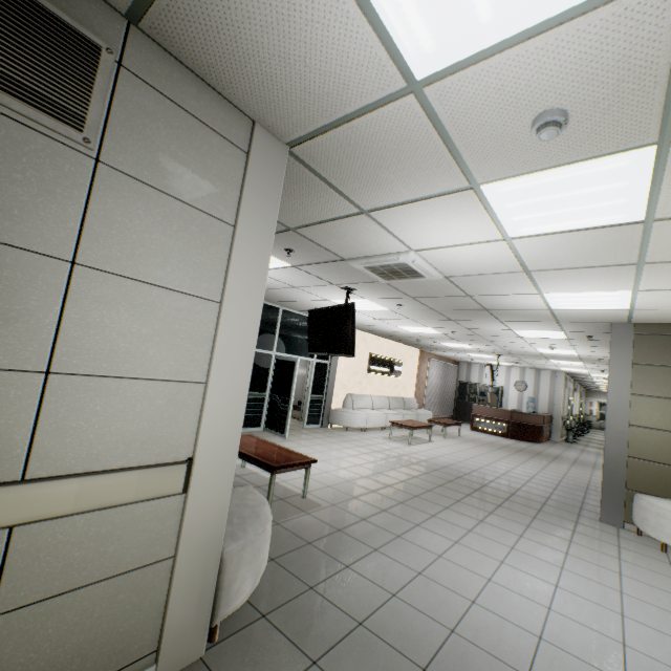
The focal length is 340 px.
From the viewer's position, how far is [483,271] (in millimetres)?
4195

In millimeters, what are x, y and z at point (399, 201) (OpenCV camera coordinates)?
(547, -1135, 2848)

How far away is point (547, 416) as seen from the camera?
1524cm

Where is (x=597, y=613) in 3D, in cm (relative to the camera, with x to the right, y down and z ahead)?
(233, 248, 299)

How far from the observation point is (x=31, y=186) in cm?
137

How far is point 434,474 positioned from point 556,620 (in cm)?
406

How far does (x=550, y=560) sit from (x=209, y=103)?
214 inches

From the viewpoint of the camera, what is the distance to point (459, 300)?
5.76 metres

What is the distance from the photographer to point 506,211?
2756 mm

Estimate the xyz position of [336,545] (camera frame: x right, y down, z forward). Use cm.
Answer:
(1, 220, 351)

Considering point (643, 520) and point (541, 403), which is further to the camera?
point (541, 403)

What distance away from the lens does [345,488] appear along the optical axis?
17.4ft

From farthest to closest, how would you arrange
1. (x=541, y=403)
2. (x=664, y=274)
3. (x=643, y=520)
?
(x=541, y=403)
(x=643, y=520)
(x=664, y=274)

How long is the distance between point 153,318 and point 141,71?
1213 mm

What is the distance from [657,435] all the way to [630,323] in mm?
1802

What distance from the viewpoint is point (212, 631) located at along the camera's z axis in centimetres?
212

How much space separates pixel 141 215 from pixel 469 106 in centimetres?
180

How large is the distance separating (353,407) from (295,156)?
9439 millimetres

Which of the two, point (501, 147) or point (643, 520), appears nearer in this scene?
point (501, 147)

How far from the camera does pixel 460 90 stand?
170 centimetres

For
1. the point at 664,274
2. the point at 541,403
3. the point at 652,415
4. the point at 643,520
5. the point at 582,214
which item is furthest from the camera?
the point at 541,403

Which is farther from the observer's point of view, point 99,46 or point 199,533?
point 199,533

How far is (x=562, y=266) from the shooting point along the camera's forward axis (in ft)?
12.2
